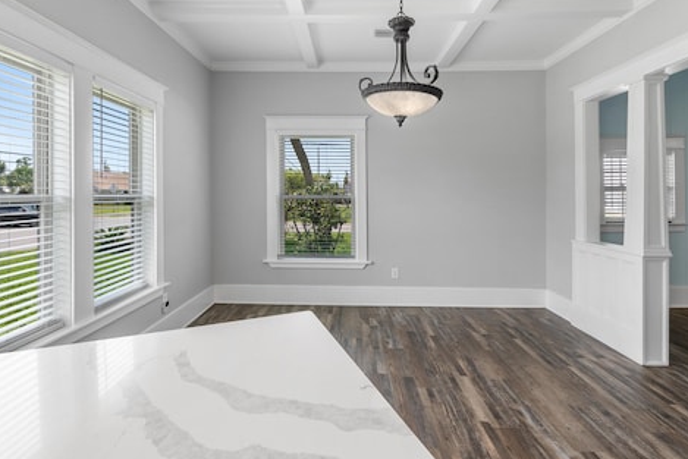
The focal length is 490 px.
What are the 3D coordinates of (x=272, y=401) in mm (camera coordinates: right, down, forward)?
(-130, 313, 885)

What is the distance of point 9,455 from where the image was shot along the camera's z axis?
689 mm

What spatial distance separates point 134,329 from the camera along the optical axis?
3.72m

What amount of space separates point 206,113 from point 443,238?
3.02 meters

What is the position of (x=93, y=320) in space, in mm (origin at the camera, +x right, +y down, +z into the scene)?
(-1575, 573, 3075)

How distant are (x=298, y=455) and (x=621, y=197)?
603 centimetres

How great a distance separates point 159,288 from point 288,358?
3.33 meters

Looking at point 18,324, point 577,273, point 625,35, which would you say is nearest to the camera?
point 18,324

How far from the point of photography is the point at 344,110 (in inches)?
222

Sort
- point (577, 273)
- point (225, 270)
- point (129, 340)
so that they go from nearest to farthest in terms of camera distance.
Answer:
point (129, 340), point (577, 273), point (225, 270)

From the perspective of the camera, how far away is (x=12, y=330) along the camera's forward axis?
247 cm

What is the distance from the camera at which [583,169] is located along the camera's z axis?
4.74 metres

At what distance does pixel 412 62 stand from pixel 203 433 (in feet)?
17.6

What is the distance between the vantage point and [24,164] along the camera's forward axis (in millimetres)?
2545

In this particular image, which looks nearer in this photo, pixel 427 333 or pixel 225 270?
pixel 427 333

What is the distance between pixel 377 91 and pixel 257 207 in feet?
9.24

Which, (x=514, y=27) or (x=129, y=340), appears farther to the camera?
(x=514, y=27)

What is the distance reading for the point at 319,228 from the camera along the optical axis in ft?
19.1

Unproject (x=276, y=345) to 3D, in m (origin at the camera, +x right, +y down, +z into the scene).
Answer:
(-0.17, 0.30, 1.24)

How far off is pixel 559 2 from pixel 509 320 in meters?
2.97

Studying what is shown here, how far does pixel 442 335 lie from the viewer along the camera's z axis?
4529mm

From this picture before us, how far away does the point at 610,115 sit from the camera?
5.62 metres

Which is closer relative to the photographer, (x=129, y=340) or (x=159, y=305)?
(x=129, y=340)
